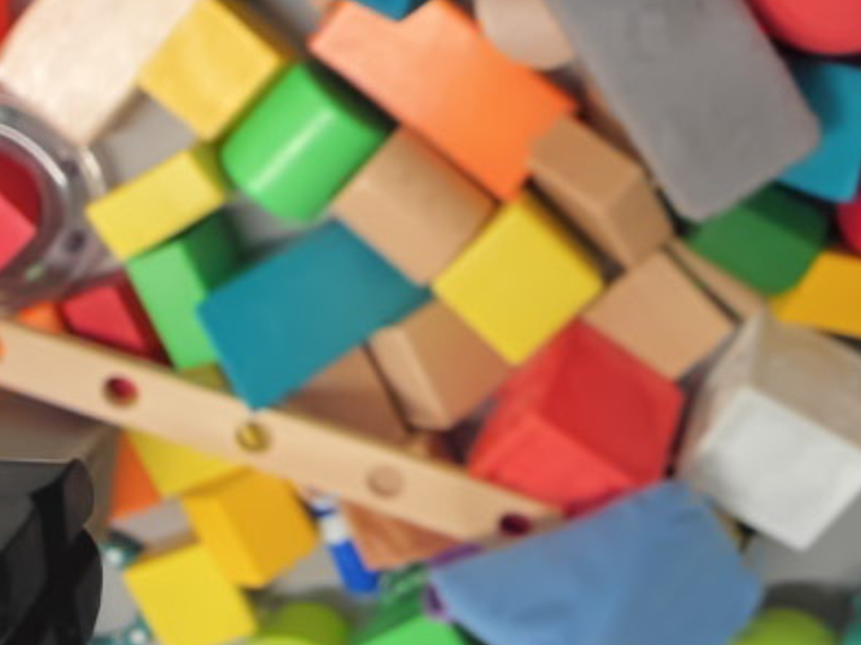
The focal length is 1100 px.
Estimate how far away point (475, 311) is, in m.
0.401
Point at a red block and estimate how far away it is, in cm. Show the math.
Position in the image: (580, 429)
Opposite edges: (505, 387), (665, 467)
Size in pixels = √((665 - 505)² + (467 - 387)²) = 179 px
True size ≈ 6.9 cm
Depth = focal length · true size / size in pixels = 1100 · 6.9 / 179 = 42.4 cm
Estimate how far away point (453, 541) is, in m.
0.432
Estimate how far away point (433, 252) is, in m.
0.399
